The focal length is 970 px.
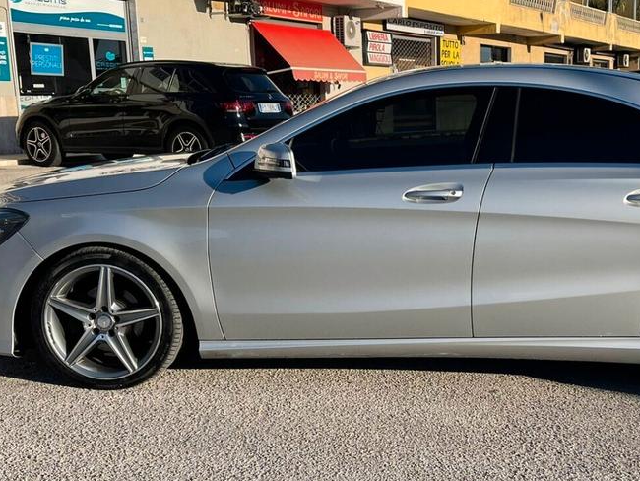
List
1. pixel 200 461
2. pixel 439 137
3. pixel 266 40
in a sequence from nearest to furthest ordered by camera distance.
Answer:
1. pixel 200 461
2. pixel 439 137
3. pixel 266 40

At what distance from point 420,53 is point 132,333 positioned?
30968 millimetres

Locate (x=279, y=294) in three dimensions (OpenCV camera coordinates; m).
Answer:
(-0.19, 0.25, 4.48)

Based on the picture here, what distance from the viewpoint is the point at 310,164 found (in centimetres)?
456

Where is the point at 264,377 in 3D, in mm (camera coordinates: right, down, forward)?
(-275, 681, 4840)

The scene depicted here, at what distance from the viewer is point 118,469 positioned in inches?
148

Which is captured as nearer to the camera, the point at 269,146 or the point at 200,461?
the point at 200,461

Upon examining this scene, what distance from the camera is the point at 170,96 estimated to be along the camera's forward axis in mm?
14562

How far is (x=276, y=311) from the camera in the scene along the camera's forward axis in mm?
4499

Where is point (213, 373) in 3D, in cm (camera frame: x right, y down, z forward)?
(-54, 67, 492)

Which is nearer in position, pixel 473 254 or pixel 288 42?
pixel 473 254

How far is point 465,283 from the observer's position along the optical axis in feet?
14.2

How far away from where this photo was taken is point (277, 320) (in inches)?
177

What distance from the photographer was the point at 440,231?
433 cm

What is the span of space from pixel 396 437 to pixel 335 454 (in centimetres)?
31

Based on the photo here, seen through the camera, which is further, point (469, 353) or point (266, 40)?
point (266, 40)

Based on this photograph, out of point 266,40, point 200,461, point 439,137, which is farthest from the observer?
point 266,40

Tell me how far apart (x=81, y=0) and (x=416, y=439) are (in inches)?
772

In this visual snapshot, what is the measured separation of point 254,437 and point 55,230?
1.42 meters

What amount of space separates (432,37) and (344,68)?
7.74 metres

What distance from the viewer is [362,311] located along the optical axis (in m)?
4.44

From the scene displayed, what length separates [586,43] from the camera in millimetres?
46309

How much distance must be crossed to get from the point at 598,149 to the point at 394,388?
1.48 meters
